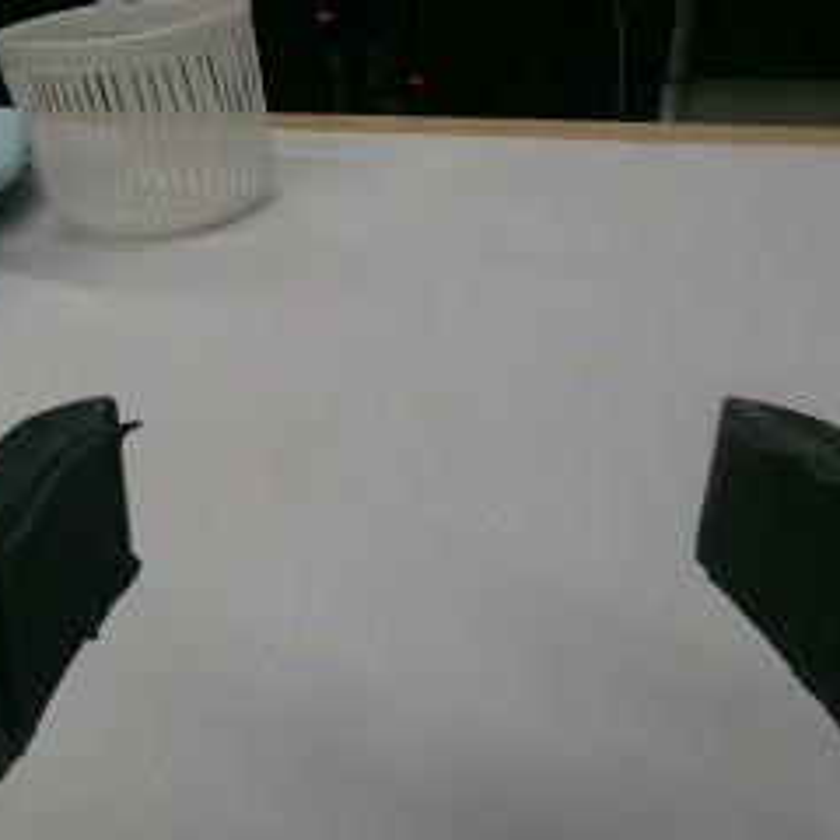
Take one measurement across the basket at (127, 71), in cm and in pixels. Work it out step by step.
Physical span ≈ 11.5 cm
Edge pixels: (30, 135), (265, 97)
Apparent span = √((265 - 30)² + (135 - 97)²) = 238 px
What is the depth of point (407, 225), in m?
0.356
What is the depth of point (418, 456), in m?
0.222
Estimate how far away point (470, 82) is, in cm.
186.0
